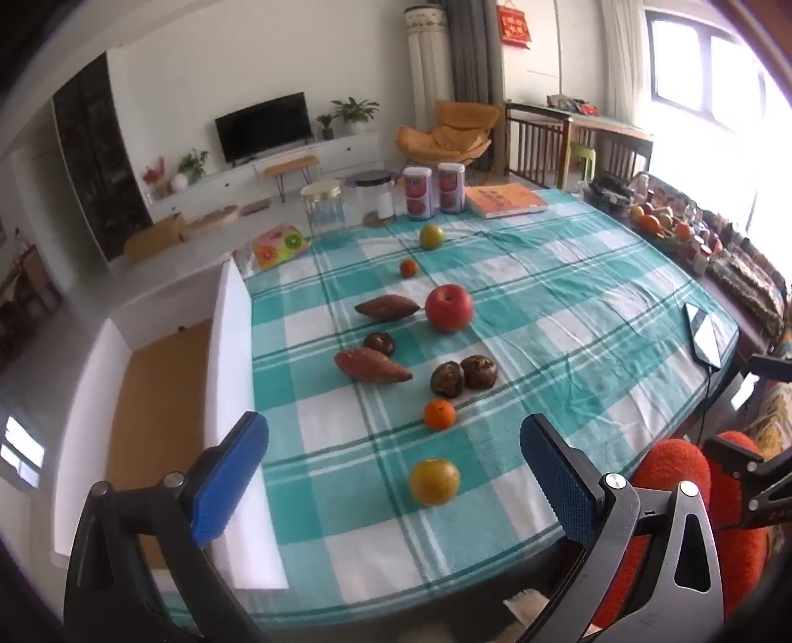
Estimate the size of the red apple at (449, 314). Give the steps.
Real size ≈ 6.3 cm
Edges: (449, 284), (449, 332)
Size in pixels = 332 - 284 = 48 px
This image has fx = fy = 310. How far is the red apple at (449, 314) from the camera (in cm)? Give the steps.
Distance from the camera = focal length × real size / size in pixels = 310 × 6.3 / 48 = 40.7 cm
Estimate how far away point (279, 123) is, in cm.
220.0
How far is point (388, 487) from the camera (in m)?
0.278
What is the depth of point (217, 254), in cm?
182.4
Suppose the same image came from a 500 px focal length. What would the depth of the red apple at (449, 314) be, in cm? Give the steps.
Distance from the camera = focal length × real size / size in pixels = 500 × 6.3 / 48 = 65.6 cm
